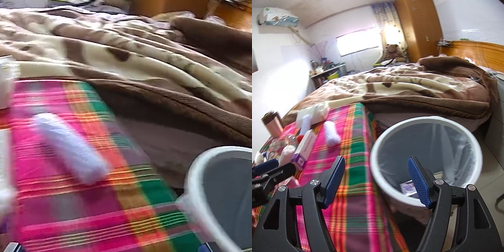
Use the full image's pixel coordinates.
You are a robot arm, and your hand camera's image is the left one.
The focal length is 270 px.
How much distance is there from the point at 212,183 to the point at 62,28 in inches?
33.64

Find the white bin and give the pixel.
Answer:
(207, 206)

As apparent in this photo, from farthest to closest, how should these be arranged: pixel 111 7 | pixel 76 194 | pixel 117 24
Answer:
pixel 111 7 > pixel 117 24 > pixel 76 194

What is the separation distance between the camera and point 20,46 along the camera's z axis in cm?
80.8

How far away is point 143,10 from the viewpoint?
7.527 feet

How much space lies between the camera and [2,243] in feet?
0.545

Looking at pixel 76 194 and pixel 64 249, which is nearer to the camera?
pixel 64 249

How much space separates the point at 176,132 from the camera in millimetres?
612

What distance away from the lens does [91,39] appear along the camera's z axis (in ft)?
2.940

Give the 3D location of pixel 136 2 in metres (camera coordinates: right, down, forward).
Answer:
(0.111, -1.187, 2.410)

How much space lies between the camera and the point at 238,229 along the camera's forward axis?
40.5 cm

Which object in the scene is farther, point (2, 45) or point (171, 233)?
point (2, 45)

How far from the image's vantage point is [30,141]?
12.28 inches

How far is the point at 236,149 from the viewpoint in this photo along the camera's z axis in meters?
0.386

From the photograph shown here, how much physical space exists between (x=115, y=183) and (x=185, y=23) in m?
1.133

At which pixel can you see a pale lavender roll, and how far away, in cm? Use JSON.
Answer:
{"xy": [71, 149], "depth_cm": 26.9}

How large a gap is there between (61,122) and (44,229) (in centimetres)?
12.9

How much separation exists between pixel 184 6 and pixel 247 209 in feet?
6.268

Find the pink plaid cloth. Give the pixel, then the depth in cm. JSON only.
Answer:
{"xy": [115, 233], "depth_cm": 22.4}

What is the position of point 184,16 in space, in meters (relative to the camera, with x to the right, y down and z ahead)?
(0.283, -0.544, 1.236)
